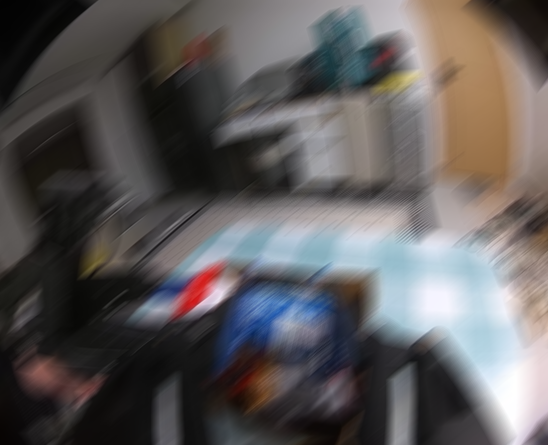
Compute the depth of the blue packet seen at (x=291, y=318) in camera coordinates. About 9.1 centimeters.
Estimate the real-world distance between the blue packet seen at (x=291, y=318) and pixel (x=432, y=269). About 30.9 centimeters.
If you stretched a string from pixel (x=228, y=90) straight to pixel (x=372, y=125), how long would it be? About 146.1 centimeters.
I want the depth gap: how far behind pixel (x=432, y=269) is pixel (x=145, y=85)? About 130.4 centimeters.
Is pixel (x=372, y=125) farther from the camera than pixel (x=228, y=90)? Nope.
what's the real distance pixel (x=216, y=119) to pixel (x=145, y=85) About 125.0 centimeters.
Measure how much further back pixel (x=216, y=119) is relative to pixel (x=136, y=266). About 51.2 centimeters.
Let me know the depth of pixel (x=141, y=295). About 15.3 centimeters.
